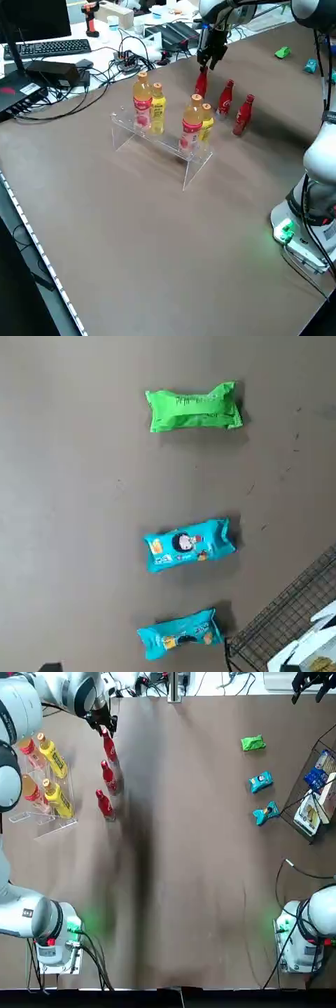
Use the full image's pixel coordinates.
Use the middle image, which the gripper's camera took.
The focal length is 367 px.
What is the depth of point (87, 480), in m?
0.539
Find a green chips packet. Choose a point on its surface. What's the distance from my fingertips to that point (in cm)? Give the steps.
Where the fingertips would meet: pixel (174, 667), depth ~ 15.6 cm
Green chips packet: pixel (194, 408), depth ~ 46.6 cm
Forward = object depth - fingertip depth = 46.6 - 15.6 = 31.0 cm
Right of the fingertips ~ 0.9 cm
Down from the fingertips ~ -22.2 cm
Straight-line distance = sqrt(forward**2 + right**2 + down**2) = sqrt(31.0**2 + 0.9**2 + (-22.2)**2) = 38.1 cm
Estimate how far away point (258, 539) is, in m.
0.536
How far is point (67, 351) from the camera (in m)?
0.510
